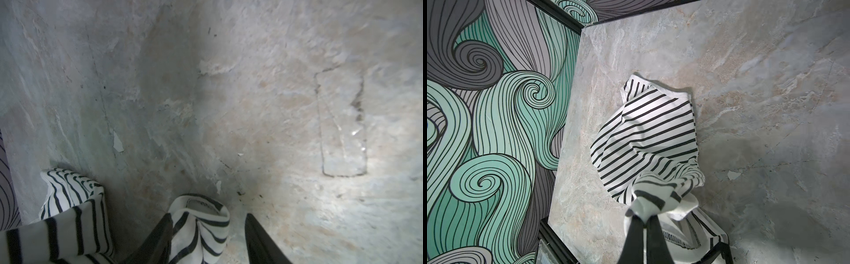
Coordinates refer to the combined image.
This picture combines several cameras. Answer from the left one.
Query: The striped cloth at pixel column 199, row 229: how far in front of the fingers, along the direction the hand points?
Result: Approx. 0.5 cm
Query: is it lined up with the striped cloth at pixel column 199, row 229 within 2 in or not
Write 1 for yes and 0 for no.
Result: 1
